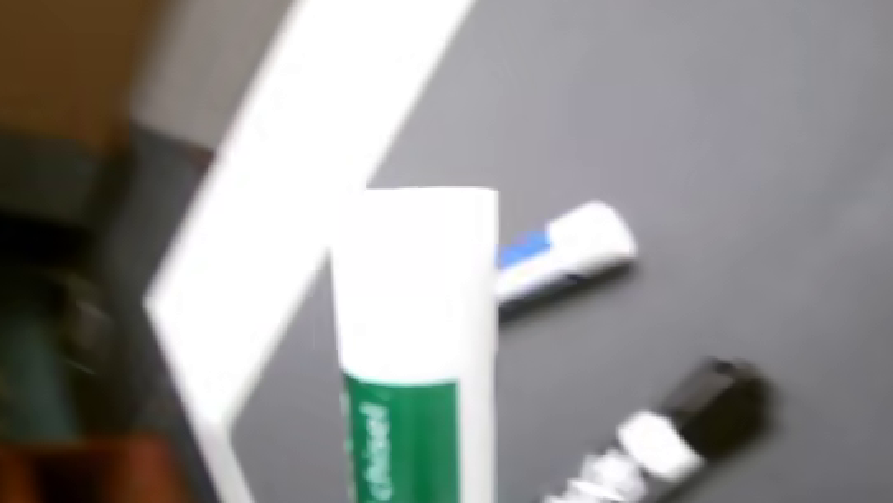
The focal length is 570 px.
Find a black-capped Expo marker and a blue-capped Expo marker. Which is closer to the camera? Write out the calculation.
Black-capped Expo marker: at (659, 454), depth ≈ 15.0 cm
Blue-capped Expo marker: at (564, 249), depth ≈ 17.3 cm
Comparison: 15.0 < 17.3
Closer: black-capped Expo marker
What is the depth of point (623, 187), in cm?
17.7
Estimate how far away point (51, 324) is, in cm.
110.0
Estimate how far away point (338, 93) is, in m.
0.264
